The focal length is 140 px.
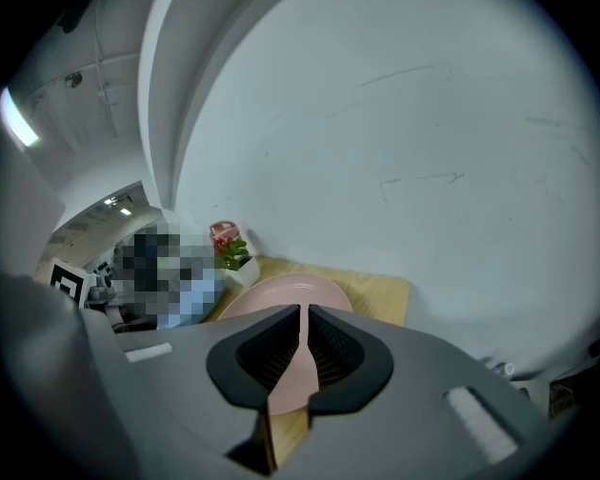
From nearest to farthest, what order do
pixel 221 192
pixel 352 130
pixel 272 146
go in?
pixel 352 130, pixel 272 146, pixel 221 192

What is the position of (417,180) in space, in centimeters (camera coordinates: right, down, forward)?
(15.3, -7.7, 14.6)

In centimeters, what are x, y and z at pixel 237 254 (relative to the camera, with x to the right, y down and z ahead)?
(-15.7, 3.8, 34.4)

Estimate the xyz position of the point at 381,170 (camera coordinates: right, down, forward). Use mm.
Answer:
(113, -95, 170)

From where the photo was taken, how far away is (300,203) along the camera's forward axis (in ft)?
0.947

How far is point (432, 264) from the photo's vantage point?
0.178 m

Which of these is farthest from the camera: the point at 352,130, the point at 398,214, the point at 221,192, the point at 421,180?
the point at 221,192

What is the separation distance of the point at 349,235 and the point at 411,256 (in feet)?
0.374

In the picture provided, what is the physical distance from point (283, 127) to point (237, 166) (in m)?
0.198

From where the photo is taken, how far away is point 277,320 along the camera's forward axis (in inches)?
3.21

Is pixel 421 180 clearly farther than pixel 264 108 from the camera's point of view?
No

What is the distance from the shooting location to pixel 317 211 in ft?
0.893

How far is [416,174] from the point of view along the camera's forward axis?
5.65 inches

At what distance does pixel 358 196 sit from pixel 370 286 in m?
0.159

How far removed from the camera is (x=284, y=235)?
374mm

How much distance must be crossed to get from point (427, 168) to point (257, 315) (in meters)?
0.237

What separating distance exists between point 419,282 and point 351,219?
0.168 metres

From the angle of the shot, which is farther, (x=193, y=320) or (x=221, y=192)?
(x=221, y=192)

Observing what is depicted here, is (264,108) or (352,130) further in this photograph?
(264,108)

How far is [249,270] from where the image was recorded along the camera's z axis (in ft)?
1.165

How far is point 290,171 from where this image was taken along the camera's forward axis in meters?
0.263

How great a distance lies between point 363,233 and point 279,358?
217 millimetres

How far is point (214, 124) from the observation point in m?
0.329
